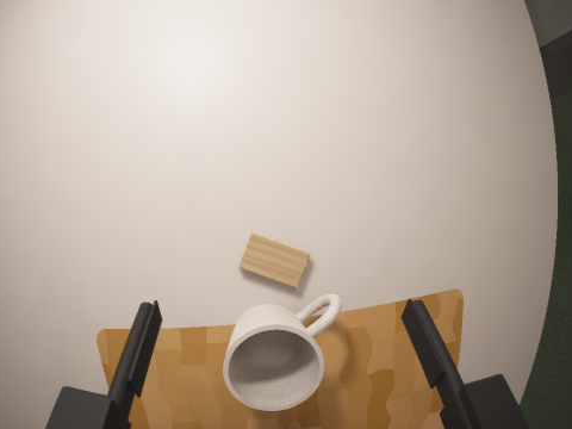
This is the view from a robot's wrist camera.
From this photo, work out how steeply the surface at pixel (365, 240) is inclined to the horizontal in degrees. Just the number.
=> 0
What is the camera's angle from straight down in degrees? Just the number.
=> 7
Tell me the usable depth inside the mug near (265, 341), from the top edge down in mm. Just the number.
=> 65
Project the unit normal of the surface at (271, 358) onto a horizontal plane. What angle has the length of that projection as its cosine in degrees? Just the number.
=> 90
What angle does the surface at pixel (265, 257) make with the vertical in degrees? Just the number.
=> 90
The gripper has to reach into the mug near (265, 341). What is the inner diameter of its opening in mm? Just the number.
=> 68
